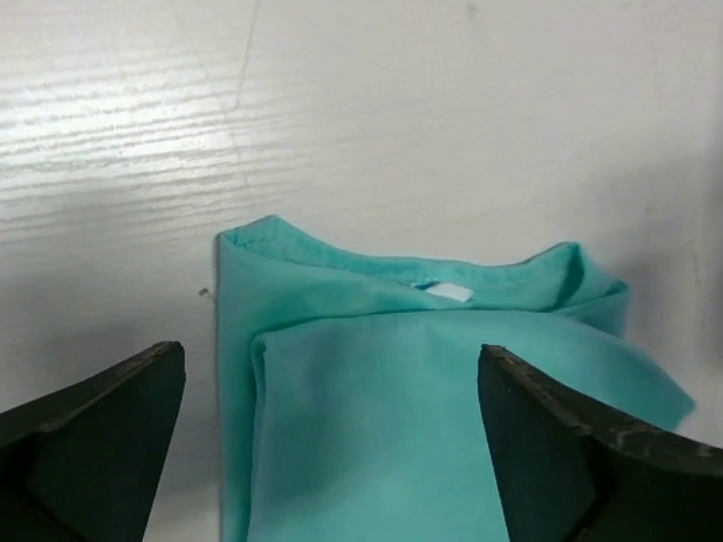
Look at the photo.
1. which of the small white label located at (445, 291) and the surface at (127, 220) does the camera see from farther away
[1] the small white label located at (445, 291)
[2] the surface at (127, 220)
1
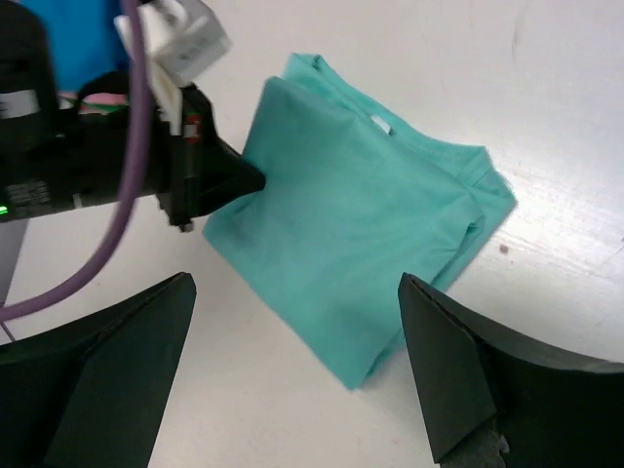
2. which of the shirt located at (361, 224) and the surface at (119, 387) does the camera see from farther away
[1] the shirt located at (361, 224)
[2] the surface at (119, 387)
1
